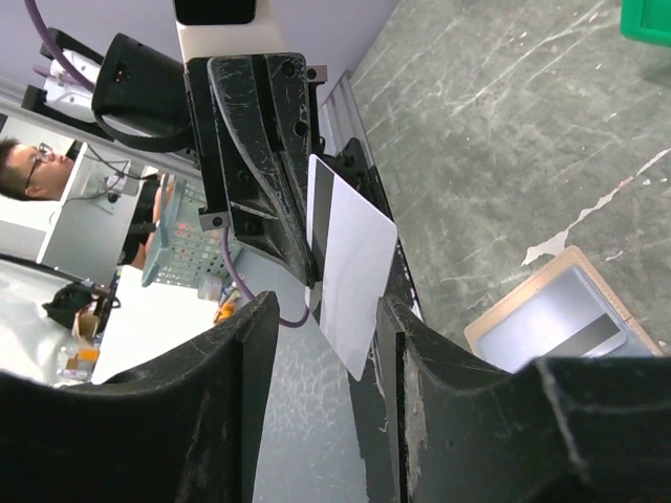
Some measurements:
> Identify the one closer to the camera: the spot at pixel x=210, y=307 or the spot at pixel x=420, y=44.
The spot at pixel x=420, y=44
> Which is more close to camera, the spot at pixel x=123, y=183 or the spot at pixel x=224, y=73?
The spot at pixel x=224, y=73
> The spot at pixel x=445, y=347 — depth? No need to be exact.
About 9 centimeters
> Please tell me the depth of the spot at pixel x=148, y=91 as seen from the camera. No need to be exact.
About 27 centimeters
> does the spot at pixel x=436, y=193 sit further than 100 centimeters away from the lens
No
> So how far is the spot at pixel x=224, y=73 from the spot at pixel x=445, y=347? No need to be exact.
About 18 centimeters
